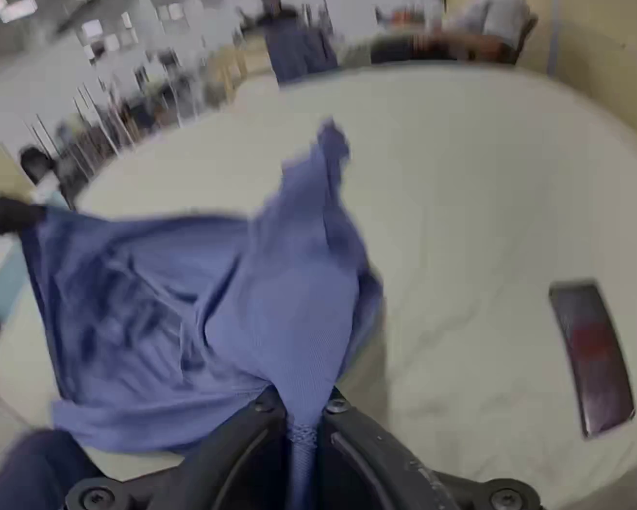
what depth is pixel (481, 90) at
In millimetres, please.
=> Roughly 653 millimetres from the viewpoint.
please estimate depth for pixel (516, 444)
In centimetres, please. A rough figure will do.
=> Depth: 16 centimetres.
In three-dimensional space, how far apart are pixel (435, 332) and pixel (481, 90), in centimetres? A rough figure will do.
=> Roughly 80 centimetres in a straight line.
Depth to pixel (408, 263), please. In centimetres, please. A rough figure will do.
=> 32 centimetres, roughly.
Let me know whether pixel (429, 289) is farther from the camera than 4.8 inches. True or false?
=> true
